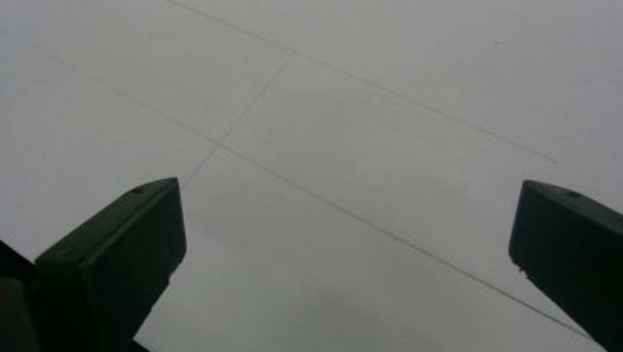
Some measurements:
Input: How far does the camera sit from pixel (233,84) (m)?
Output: It's 0.234 m away.
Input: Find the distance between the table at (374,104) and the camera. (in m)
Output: The table at (374,104) sits about 0.225 m away.
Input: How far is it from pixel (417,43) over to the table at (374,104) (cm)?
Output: The distance is about 7.0 cm.
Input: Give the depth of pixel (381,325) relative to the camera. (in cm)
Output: Maybe 16.5 cm.
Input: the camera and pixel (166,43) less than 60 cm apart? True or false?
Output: True.
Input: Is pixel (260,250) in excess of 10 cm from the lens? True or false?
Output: True.
